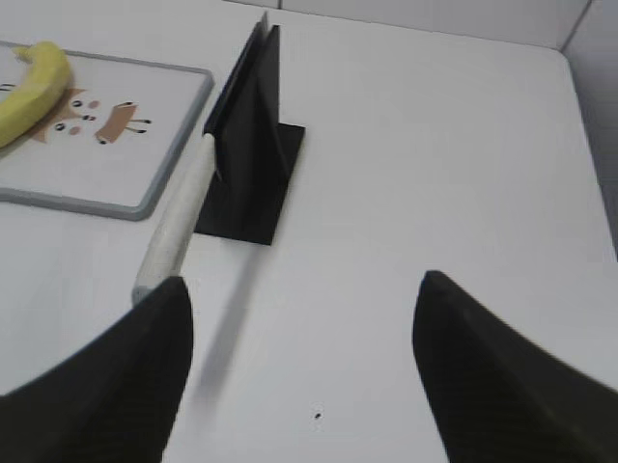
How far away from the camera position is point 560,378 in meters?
0.07

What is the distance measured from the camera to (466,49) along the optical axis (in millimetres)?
609

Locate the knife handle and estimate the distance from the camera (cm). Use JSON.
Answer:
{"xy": [176, 227], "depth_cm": 27.1}

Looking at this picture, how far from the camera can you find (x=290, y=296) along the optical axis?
38.4 centimetres

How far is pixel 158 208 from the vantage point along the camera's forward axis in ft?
1.42

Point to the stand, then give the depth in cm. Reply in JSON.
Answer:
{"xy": [246, 145], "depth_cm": 38.1}

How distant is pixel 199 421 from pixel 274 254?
0.14 m

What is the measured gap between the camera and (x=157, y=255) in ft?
0.85

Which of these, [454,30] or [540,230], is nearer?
[540,230]

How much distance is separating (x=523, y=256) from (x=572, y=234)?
0.06 metres

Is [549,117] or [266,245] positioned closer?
[266,245]

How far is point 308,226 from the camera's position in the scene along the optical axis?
0.43m

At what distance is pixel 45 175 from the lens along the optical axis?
1.453ft

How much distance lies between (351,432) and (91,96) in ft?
1.40

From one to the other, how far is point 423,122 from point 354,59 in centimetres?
13.2

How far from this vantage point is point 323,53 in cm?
59.2

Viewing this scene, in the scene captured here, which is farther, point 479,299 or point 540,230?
point 540,230

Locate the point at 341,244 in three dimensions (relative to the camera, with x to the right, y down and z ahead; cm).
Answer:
(2.7, 2.7, 41.7)

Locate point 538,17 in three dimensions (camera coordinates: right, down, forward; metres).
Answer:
(0.285, -0.246, 0.599)
